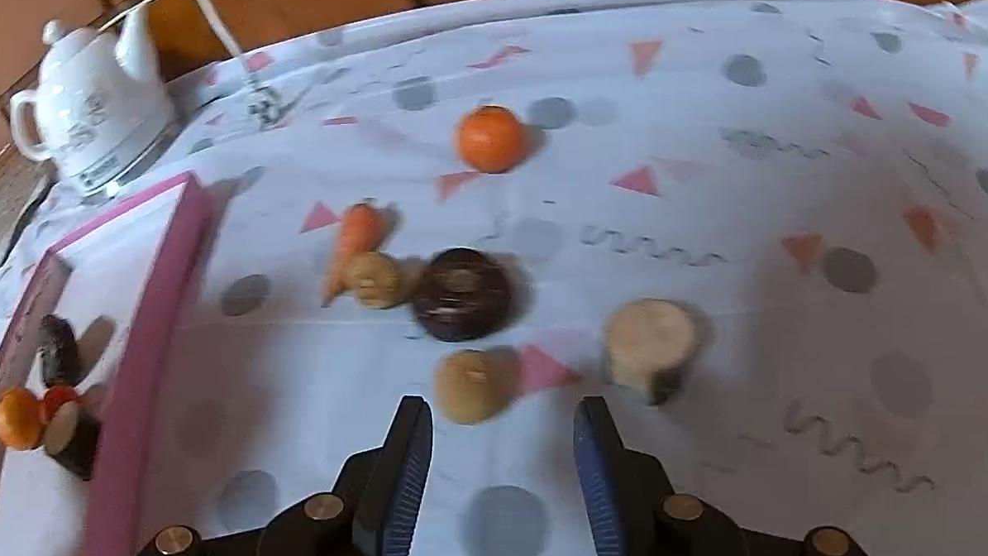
Is the dark round fruit at 464,294's width under 1 inch? Yes or no?
no
How much is the width of the tangerine? Tell me briefly.
The tangerine is approximately 1.7 inches in width.
Which has the larger depth value, the carrot or the dark round fruit at 464,294? Answer in a sentence.
Comparing the dark round fruit at 464,294 and the carrot, the more distant object is the carrot.
Of the small tan round fruit at 474,385 and the tangerine, which sits deeper in the scene? Answer in a sentence.
Of the two, the small tan round fruit at 474,385 and the tangerine, the farther is the tangerine.
